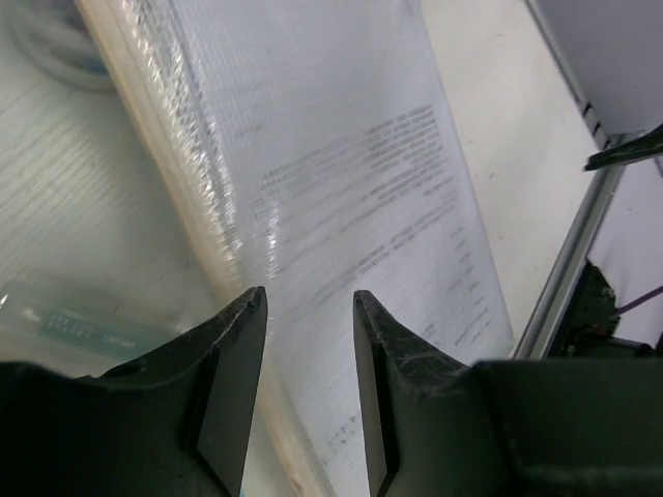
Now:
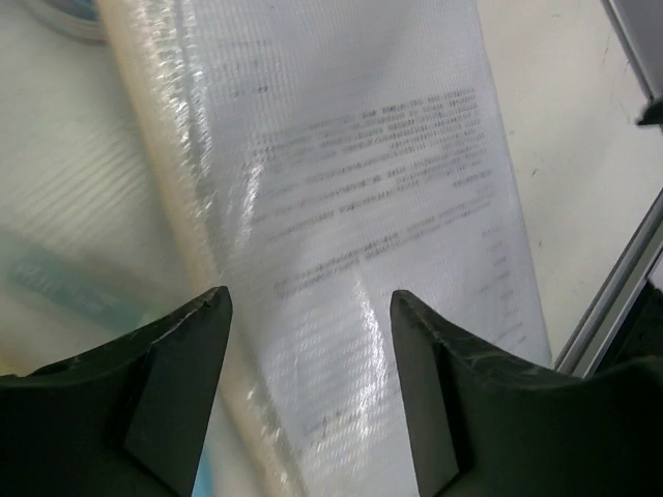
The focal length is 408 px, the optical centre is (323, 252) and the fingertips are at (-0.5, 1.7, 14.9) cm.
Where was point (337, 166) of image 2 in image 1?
[330, 190]
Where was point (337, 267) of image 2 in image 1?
[339, 284]
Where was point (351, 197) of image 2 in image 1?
[344, 217]
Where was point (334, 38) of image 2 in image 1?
[319, 73]
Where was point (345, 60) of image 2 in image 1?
[329, 92]
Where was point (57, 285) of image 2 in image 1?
[90, 328]
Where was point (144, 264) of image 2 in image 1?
[163, 297]
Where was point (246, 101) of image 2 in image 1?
[254, 143]
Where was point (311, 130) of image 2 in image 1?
[307, 160]
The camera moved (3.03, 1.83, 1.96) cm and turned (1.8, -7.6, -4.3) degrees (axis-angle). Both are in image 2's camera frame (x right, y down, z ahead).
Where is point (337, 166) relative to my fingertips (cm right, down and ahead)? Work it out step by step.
Match in image 1: (330, 190)
Lens distortion: small
Without the rotation = (330, 190) rotated by (-1.8, 7.6, 4.3) degrees = (389, 205)
Disparity in x = 389 − 337 = 52 px
Pixels from centre = 389 − 323 = 66 px
Depth = (focal length × move right − pixels from centre × move ahead) ÷ disparity = (408 × 3.03 − 66 × 1.96) ÷ 52 = (1236.24 − 129.36) ÷ 52 = 1106.88 ÷ 52 = 21.3 cm
Right of the camera = (x − centre x) × depth ÷ focal length = (337 − 323) × 21.3 ÷ 408 = 0.7 cm
Down from the camera = (y − centre y) × depth ÷ focal length = (166 − 252) × 21.3 ÷ 408 = -4.5 cm
From the fingertips = (right, down, depth) − fingertips = (0.7, -4.5, 21.3) − (-0.5, 1.7, 14.9) = (1.2, -6.2, 6.4) cm
Would the fingertips close on that exact spot? no
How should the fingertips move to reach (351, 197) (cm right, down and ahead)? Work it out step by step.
Match in image 1: (344, 217)
Lens distortion: small
Without the rotation = (344, 217) rotated by (-1.8, 7.6, 4.3) degrees = (401, 233)
Disparity in x = 401 − 351 = 50 px
Pixels from centre = 401 − 323 = 78 px
Depth = (focal length × move right − pixels from centre × move ahead) ÷ disparity = (408 × 3.03 − 78 × 1.96) ÷ 50 = (1236.24 − 152.88) ÷ 50 = 1083.36 ÷ 50 = 21.7 cm
Right of the camera = (x − centre x) × depth ÷ focal length = (351 − 323) × 21.7 ÷ 408 = 1.5 cm
Down from the camera = (y − centre y) × depth ÷ focal length = (197 − 252) × 21.7 ÷ 408 = -2.9 cm
From the fingertips = (right, down, depth) − fingertips = (1.5, -2.9, 21.7) − (-0.5, 1.7, 14.9) = (2.0, -4.6, 6.8) cm
Would the fingertips close on that exact spot? no
